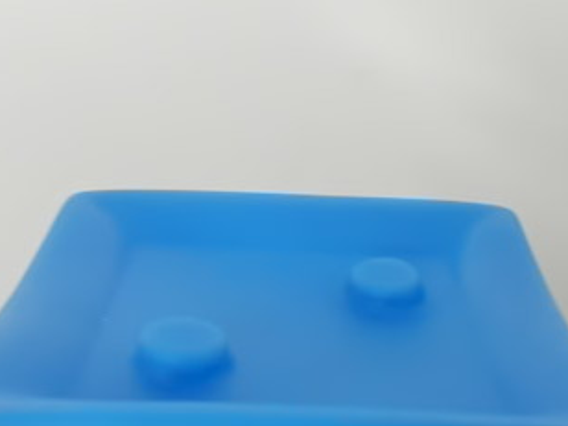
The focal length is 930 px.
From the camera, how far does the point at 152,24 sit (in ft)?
0.80

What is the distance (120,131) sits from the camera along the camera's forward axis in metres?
0.25

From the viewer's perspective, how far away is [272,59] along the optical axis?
24.6 centimetres

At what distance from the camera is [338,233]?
0.10m

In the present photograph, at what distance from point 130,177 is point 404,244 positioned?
165 millimetres

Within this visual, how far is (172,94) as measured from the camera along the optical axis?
0.25 m

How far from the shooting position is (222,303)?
0.09 metres

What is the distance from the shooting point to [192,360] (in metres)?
0.07

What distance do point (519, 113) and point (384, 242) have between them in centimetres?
15.9

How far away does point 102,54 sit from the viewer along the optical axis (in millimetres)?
246

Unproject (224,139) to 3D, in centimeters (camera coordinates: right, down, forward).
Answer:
(-1.6, -2.0, 25.3)

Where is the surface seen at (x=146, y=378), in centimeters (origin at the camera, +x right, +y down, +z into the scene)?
(-1.1, 1.3, 7.6)

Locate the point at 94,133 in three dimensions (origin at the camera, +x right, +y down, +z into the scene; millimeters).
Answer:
(-51, -21, 253)

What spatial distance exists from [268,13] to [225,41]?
0.01 meters

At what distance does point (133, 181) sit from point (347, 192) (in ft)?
0.19

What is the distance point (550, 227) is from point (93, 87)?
5.15 inches

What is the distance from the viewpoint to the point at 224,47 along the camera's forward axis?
0.24m
